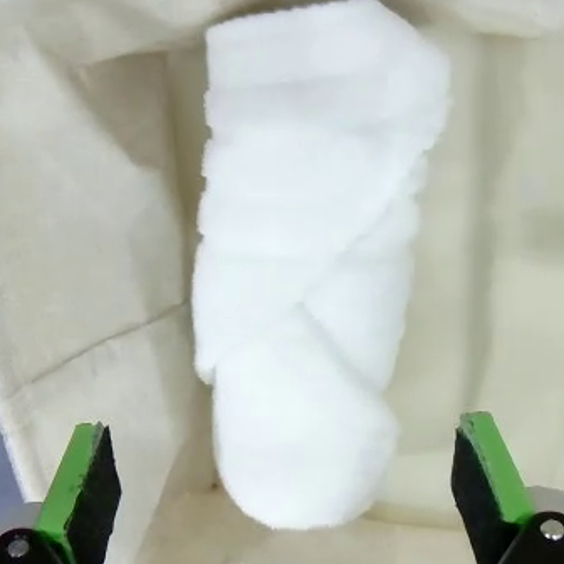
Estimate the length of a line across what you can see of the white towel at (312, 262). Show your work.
True size ≈ 8.0 cm
Endpoints: (195, 255), (414, 269)
Apparent size = sqrt((414 - 195)^2 + (269 - 255)^2) = 219 px
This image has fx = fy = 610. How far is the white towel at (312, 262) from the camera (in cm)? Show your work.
Distance from the camera = focal length * true size / apparent size = 610 * 8.0 / 219 = 22.3 cm
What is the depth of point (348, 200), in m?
0.193
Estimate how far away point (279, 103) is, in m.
0.183
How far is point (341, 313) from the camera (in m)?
0.213
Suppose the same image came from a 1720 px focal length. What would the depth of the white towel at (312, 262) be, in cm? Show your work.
Distance from the camera = focal length * true size / apparent size = 1720 * 8.0 / 219 = 62.8 cm
